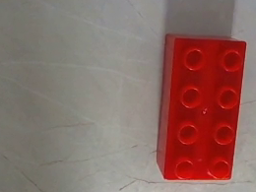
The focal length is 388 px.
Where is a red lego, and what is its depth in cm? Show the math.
Pixel: (203, 106)
Edges: (195, 180), (206, 37)
Size in pixels = sqrt((206 - 195)^2 + (180 - 37)^2) = 143 px
True size ≈ 6.3 cm
Depth = focal length * true size / size in pixels = 388 * 6.3 / 143 = 17.1 cm
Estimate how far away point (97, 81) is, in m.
0.178
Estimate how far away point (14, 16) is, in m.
0.168
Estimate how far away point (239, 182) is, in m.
0.197
